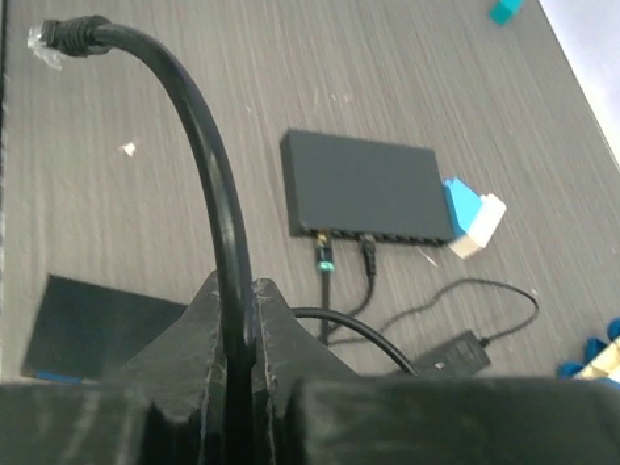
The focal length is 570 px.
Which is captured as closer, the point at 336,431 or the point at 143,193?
the point at 336,431

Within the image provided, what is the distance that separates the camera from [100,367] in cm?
36.4

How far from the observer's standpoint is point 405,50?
67.4 centimetres

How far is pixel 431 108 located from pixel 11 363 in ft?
1.622

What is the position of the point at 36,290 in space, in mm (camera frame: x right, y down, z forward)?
(-195, 42, 387)

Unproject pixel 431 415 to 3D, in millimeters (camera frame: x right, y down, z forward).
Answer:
(7, 11, 35)

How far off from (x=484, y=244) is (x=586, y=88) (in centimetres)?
38.3

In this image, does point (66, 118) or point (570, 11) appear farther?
point (570, 11)

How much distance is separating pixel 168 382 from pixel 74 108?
1.455 feet

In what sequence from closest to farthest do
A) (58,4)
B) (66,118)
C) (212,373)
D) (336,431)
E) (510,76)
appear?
1. (336,431)
2. (212,373)
3. (66,118)
4. (58,4)
5. (510,76)

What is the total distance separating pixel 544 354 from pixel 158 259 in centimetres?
37.2

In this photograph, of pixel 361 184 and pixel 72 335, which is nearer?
pixel 72 335

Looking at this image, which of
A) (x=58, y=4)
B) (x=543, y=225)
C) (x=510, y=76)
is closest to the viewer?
(x=58, y=4)

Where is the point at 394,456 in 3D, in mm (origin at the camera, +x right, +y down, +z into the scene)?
(5, 13, 33)

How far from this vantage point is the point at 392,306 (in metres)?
0.511

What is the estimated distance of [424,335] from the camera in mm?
512

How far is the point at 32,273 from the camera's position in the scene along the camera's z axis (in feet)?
1.285

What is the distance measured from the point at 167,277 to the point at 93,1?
0.284 metres

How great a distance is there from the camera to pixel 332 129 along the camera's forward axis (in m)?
0.573

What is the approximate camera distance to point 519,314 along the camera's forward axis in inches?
22.41

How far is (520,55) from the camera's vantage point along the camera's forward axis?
76.7 cm

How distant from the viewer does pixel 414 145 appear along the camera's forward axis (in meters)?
0.611

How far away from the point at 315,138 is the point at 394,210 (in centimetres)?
9.7
